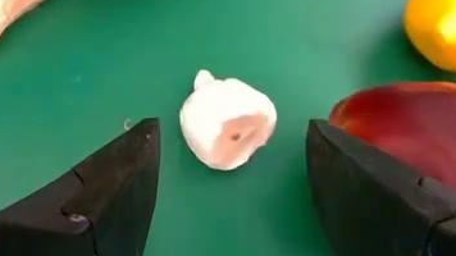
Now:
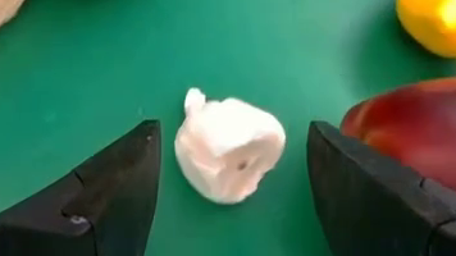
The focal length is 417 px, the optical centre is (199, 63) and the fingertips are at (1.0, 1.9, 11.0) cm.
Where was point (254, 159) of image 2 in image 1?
[247, 132]
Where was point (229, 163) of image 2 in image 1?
[224, 132]
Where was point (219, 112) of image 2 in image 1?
[220, 89]
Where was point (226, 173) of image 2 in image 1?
[220, 141]
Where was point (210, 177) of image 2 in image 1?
[206, 143]
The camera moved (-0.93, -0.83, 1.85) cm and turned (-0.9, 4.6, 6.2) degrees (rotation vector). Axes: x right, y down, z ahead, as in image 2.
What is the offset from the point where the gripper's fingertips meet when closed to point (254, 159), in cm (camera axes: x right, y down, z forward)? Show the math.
Match in image 1: (247, 132)
Lens distortion: small
With the camera's turn undone = (247, 132) rotated by (0.9, -4.6, -6.2) degrees = (220, 121)
Parallax in y = 121 - 159 = -38 px
Pixels from centre = 121 - 63 = 58 px
Depth = (focal length · move down - pixels from centre · move ahead) / parallax = (417 · (-0.83) - 58 · 1.85) / (-38) = (-346.11 - 107.3) / (-38) = -453.41 / (-38) = 11.9 cm
Right of the camera = (x - centre x) · depth / focal length = (254 - 199) · 11.9 / 417 = 1.6 cm
Down from the camera = (y - centre y) · depth / focal length = (159 - 63) · 11.9 / 417 = 2.7 cm
Offset = (right, down, depth) - fingertips = (1.6, 2.7, 11.9) - (1.0, 1.9, 11.0) = (0.6, 0.8, 0.9) cm
Between the fingers? maybe
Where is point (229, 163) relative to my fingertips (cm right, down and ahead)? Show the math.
Match in image 1: (224, 132)
Lens distortion: small
With the camera's turn undone = (224, 132) rotated by (0.9, -4.6, -6.2) degrees = (197, 124)
Parallax in y = 124 - 163 = -39 px
Pixels from centre = 124 - 63 = 61 px
Depth = (focal length · move down - pixels from centre · move ahead) / parallax = (417 · (-0.83) - 61 · 1.85) / (-39) = (-346.11 - 112.85) / (-39) = -458.96 / (-39) = 11.8 cm
Right of the camera = (x - centre x) · depth / focal length = (229 - 199) · 11.8 / 417 = 0.8 cm
Down from the camera = (y - centre y) · depth / focal length = (163 - 63) · 11.8 / 417 = 2.8 cm
Offset = (right, down, depth) - fingertips = (0.8, 2.8, 11.8) - (1.0, 1.9, 11.0) = (-0.2, 0.9, 0.8) cm
Between the fingers? maybe
